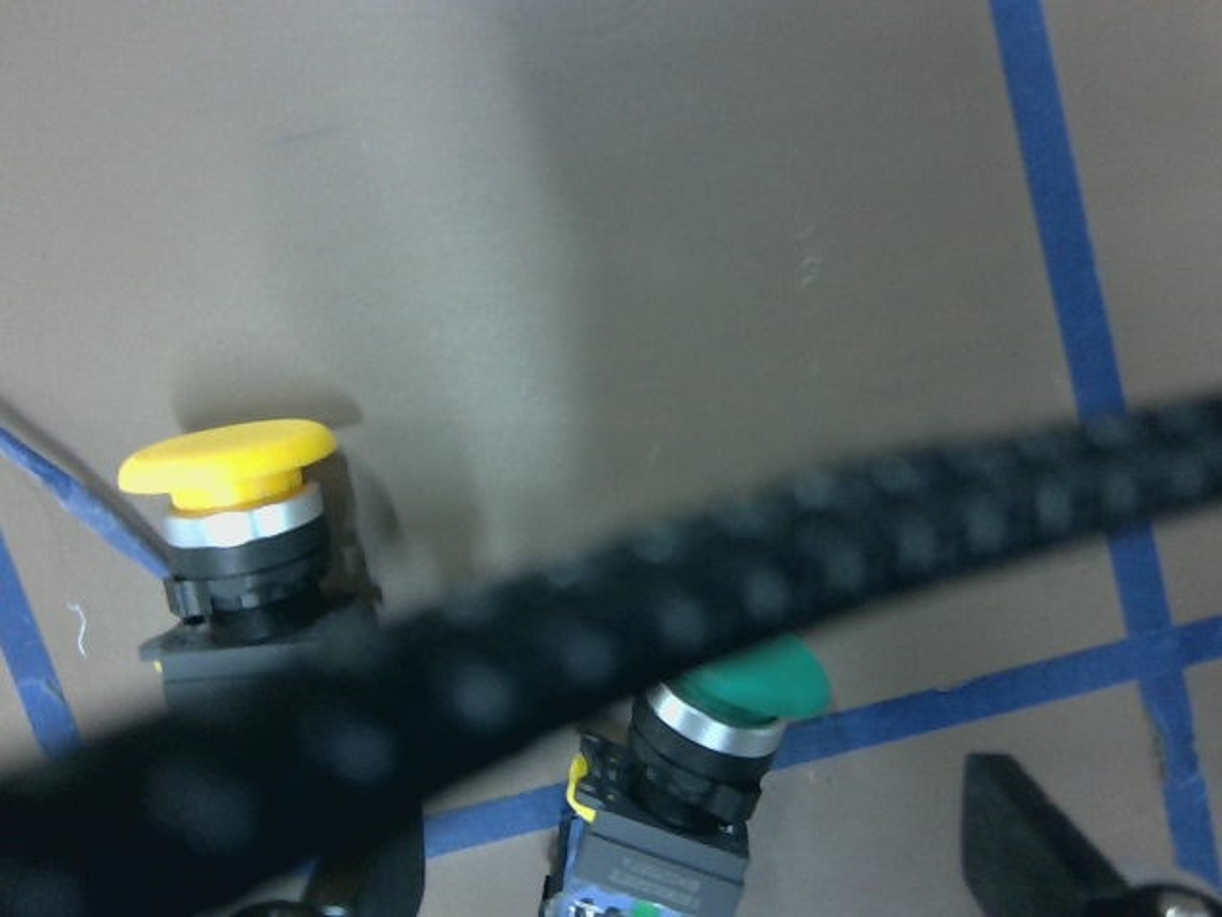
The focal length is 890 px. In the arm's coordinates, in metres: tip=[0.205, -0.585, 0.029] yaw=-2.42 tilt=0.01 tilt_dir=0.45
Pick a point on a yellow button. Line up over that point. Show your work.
Yellow button: pixel (235, 467)
Where the gripper would land: (680, 745)
Gap right in the picture ≈ -0.082 m
Gap up in the picture ≈ 0.058 m
Picture right, in the arm's axes = (cos(yaw), sin(yaw)) = (cos(-2.42), sin(-2.42)) = (-0.751, -0.661)
Picture up, in the arm's axes = (-sin(yaw), cos(yaw)) = (0.661, -0.751)
Move = gap right × picture right + gap up × picture up = -0.082 × (-0.751, -0.661) + 0.058 × (0.661, -0.751) = (0.100, 0.011) m
Goal = tip + move = (0.205, -0.585) + (0.100, 0.011) = (0.305, -0.574) m
Length of the move = √(0.100² + 0.011²) = 0.101 m
Already lined up (within 0.02 m)? 0.101 ≥ 0.02, so no
